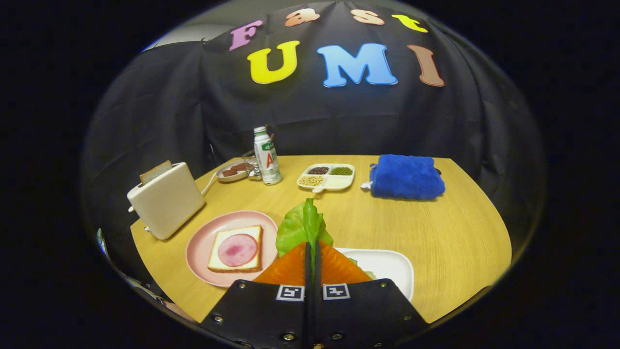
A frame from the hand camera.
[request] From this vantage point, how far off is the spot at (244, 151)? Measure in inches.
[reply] Estimated at 33.1in.
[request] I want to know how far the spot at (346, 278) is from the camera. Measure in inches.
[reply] Roughly 3.1in from the viewpoint.
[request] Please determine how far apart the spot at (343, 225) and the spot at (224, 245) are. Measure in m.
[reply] Just about 0.233m.
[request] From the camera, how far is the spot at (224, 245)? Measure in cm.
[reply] 22.7cm or so.
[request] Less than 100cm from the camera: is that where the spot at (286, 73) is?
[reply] Yes
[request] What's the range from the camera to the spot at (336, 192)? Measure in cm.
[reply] The depth is 39.6cm.
